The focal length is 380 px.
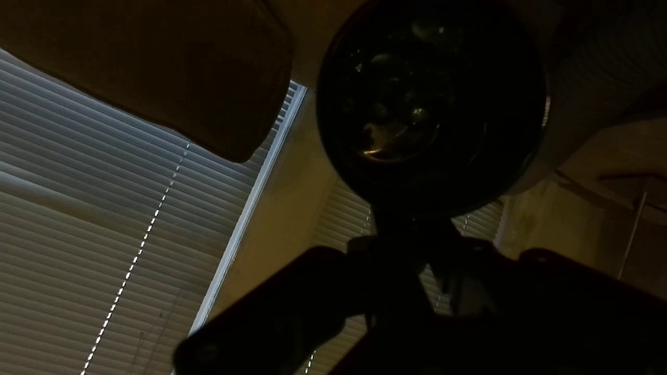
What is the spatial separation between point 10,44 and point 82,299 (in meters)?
0.568

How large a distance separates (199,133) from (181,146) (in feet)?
1.110

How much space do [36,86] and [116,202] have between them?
299 mm

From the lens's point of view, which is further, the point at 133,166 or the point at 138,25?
the point at 133,166

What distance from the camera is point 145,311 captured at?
0.883 m

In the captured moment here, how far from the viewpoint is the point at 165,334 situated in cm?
89.1

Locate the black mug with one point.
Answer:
(432, 109)

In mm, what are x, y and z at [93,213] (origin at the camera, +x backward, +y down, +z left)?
(-866, 55, 550)

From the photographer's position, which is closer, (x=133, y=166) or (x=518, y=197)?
(x=133, y=166)

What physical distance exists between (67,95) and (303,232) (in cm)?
61.8

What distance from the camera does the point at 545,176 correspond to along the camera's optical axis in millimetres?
828

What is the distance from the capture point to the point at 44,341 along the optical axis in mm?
819

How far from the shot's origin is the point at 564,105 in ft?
2.057

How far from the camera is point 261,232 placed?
955mm

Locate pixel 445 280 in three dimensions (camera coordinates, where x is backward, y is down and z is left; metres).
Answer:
(-0.137, 0.033, -0.039)

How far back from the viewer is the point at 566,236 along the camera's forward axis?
4.178ft

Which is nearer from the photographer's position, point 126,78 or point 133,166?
point 126,78

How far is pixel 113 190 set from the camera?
0.879m
